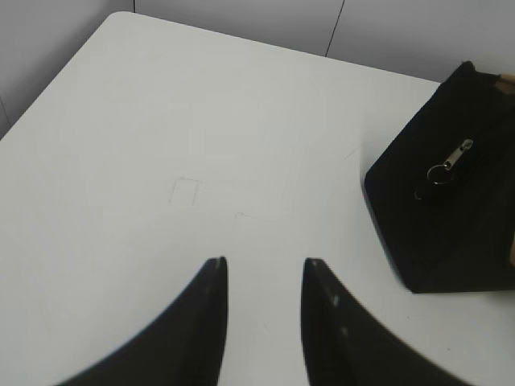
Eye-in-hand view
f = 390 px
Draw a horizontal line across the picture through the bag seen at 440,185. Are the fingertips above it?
no
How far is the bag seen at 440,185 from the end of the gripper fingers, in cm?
28.6 cm
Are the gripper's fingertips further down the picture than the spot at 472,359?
no
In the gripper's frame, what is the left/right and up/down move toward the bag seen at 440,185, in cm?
right by 15.8 cm and down by 5.5 cm
